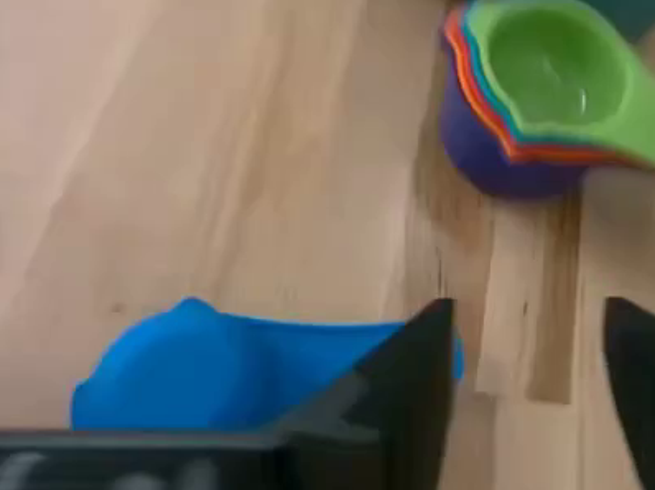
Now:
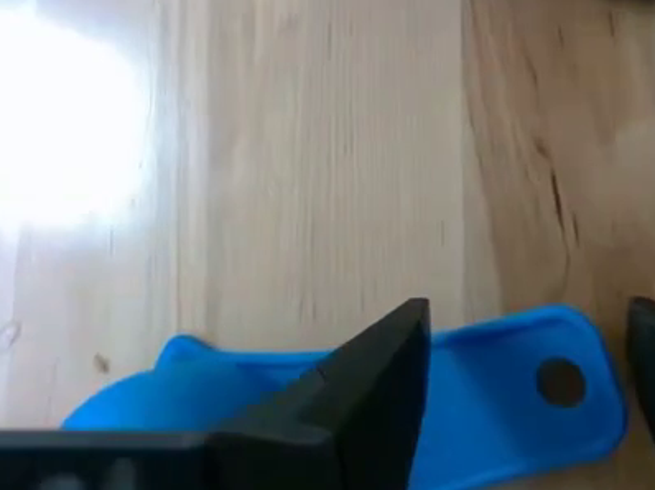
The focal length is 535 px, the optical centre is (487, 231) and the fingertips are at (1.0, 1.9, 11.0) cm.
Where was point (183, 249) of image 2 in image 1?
[207, 244]
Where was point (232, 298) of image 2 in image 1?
[237, 281]
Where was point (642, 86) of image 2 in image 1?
[487, 236]
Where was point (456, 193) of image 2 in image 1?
[390, 261]
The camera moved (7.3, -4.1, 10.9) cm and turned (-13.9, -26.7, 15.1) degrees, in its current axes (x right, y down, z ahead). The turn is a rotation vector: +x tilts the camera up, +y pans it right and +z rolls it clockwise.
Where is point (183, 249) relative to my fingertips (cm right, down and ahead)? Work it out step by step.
Match in image 1: (207, 244)
Lens distortion: small
Corrected for the turn = (207, 244) rotated by (13.9, 26.7, -15.1) degrees = (470, 152)
Disparity in x = 470 - 183 = 287 px
Pixels from centre = 470 - 487 = -17 px
Depth = (focal length * move right - pixels from centre * move ahead) / disparity = (535 * 7.3 - (-17) * 10.9) / 287 = (3905.5 - (-185.3)) / 287 = 4090.8 / 287 = 14.3 cm
Right of the camera = (x - centre x) * depth / focal length = (183 - 487) * 14.3 / 535 = -8.1 cm
Down from the camera = (y - centre y) * depth / focal length = (249 - 231) * 14.3 / 535 = 0.5 cm
Offset = (right, down, depth) - fingertips = (-8.1, 0.5, 14.3) - (1.0, 1.9, 11.0) = (-9.1, -1.4, 3.3) cm
Between the fingers? no
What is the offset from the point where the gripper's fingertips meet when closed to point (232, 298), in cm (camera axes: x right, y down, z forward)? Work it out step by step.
Match in image 1: (237, 281)
Lens distortion: small
Corrected for the turn = (237, 281) rotated by (13.9, 26.7, -15.1) degrees = (504, 177)
Disparity in x = 504 - 232 = 272 px
Pixels from centre = 504 - 487 = 17 px
Depth = (focal length * move right - pixels from centre * move ahead) / disparity = (535 * 7.3 - 17 * 10.9) / 272 = (3905.5 - 185.3) / 272 = 3720.2 / 272 = 13.7 cm
Right of the camera = (x - centre x) * depth / focal length = (232 - 487) * 13.7 / 535 = -6.5 cm
Down from the camera = (y - centre y) * depth / focal length = (298 - 231) * 13.7 / 535 = 1.7 cm
Offset = (right, down, depth) - fingertips = (-6.5, 1.7, 13.7) - (1.0, 1.9, 11.0) = (-7.5, -0.2, 2.7) cm
Between the fingers? no
